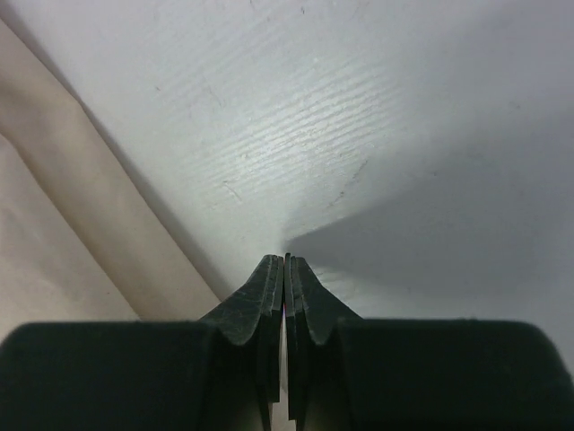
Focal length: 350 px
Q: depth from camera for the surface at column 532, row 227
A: It's about 0.12 m away.
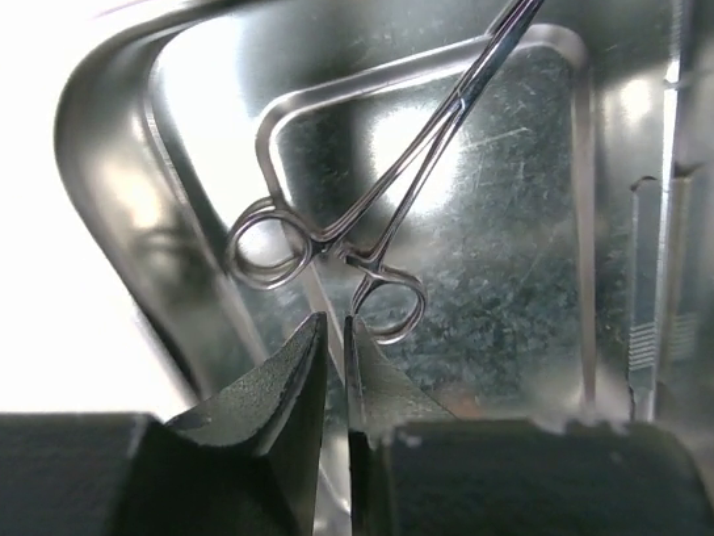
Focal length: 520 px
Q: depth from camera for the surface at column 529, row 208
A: It's about 0.16 m away.
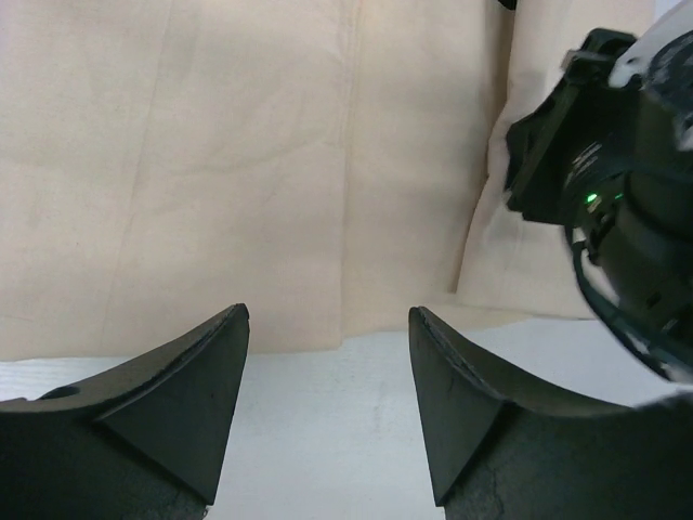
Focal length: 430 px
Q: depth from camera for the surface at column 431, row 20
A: It's about 0.35 m away.
